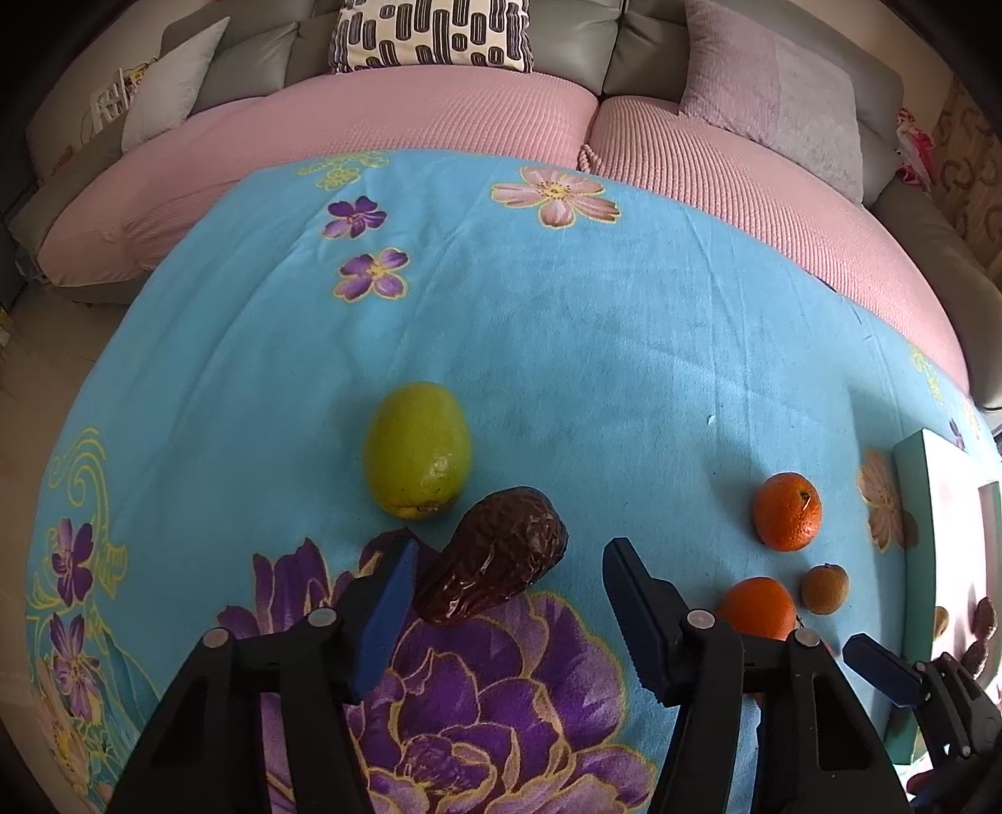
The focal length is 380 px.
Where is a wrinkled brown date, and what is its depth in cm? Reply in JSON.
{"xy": [494, 557], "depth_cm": 10.9}
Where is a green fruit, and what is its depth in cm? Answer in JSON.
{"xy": [416, 451], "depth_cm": 12.0}
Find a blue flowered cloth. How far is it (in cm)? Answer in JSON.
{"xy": [563, 325], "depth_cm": 17.8}
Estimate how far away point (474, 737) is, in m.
0.104
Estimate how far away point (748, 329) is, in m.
0.194
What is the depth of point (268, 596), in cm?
11.4
